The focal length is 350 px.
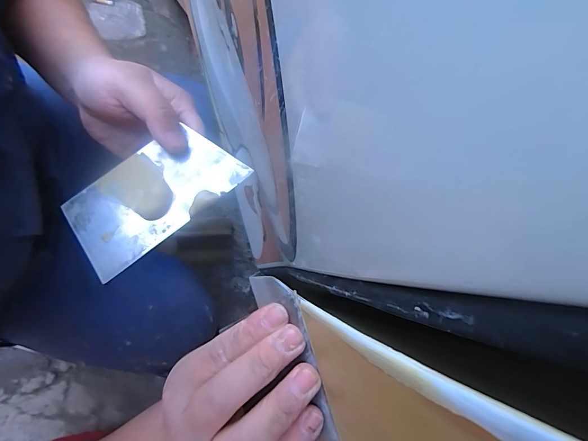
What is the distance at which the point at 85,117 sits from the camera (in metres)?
0.283

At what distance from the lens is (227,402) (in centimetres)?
17.4

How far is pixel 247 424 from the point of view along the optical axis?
0.176 meters

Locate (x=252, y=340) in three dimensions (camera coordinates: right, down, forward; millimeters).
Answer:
(-24, 65, 188)

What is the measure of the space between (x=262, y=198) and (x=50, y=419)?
0.766 metres

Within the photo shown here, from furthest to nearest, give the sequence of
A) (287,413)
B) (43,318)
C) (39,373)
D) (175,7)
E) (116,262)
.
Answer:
1. (175,7)
2. (39,373)
3. (43,318)
4. (116,262)
5. (287,413)

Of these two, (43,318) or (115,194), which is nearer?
(115,194)

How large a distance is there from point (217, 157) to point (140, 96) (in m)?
0.069

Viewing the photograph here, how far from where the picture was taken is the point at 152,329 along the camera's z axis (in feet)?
1.695

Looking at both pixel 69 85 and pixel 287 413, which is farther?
pixel 69 85

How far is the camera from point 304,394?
18.1cm

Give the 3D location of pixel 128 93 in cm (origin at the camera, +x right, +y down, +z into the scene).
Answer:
(-12.1, -9.1, 24.1)

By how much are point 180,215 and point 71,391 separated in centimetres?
77.7

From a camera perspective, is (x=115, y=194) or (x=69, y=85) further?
(x=69, y=85)

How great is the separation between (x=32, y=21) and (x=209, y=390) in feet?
1.133

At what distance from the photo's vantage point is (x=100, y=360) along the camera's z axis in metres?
0.504

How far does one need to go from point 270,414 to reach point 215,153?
6.96 inches

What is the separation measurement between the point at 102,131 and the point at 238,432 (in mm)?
258

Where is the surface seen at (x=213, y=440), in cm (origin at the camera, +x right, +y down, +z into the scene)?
(-4.5, 11.8, 18.4)

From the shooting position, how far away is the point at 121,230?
24.3cm

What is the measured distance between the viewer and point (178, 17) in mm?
878

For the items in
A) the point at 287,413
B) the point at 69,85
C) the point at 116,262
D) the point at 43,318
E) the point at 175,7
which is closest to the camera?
the point at 287,413

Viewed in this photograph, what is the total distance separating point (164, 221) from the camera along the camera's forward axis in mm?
243
